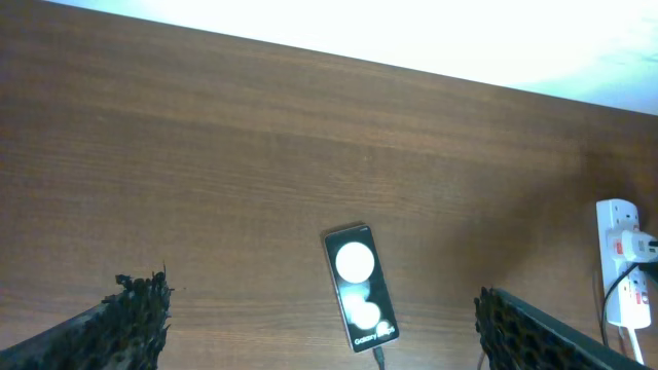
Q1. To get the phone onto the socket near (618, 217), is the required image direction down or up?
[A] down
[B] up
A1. [B] up

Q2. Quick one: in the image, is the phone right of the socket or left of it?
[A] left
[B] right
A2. [A] left

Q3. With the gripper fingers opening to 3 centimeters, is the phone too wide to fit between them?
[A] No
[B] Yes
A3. [B] Yes

